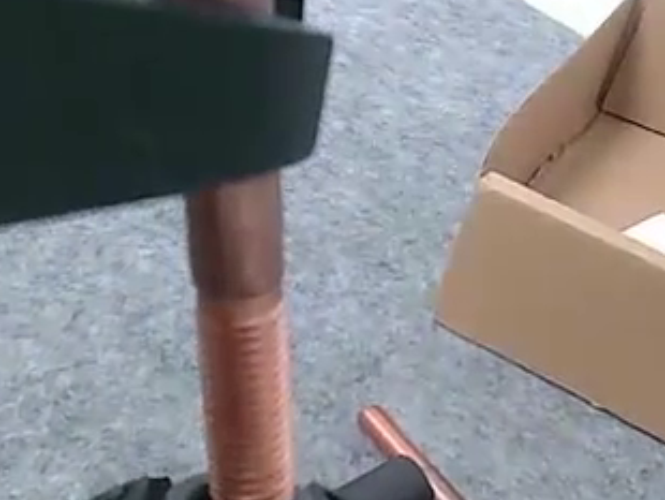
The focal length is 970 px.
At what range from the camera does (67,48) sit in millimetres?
76

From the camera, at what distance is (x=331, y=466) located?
0.298 meters

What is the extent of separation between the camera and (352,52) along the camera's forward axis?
0.463 metres

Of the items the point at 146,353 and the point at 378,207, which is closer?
the point at 146,353

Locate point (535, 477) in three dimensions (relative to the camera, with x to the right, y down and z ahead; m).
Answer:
(0.064, 0.072, 0.310)

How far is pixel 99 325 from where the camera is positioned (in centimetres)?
32.0

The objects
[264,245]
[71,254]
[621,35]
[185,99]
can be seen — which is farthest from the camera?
[621,35]

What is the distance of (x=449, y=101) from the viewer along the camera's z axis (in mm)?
449

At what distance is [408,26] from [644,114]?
118mm

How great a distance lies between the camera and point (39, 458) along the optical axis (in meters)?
0.281

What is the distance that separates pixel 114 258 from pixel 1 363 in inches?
2.33

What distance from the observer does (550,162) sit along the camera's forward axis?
0.424 metres

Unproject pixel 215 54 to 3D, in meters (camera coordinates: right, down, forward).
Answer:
(-0.010, -0.017, 0.087)

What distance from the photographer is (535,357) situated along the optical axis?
1.074 ft

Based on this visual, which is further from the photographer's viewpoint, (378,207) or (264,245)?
(378,207)

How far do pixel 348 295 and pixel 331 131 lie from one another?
0.093 meters

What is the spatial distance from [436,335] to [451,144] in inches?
4.38

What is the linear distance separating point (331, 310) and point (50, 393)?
0.102 metres

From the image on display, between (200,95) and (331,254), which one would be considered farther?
(331,254)

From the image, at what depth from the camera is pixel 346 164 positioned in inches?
15.88

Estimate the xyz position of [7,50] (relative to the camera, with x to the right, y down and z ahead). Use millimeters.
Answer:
(-24, -15, 72)

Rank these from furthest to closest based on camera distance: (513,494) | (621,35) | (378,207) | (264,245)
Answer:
(621,35) → (378,207) → (513,494) → (264,245)

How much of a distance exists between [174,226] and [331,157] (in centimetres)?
7.9
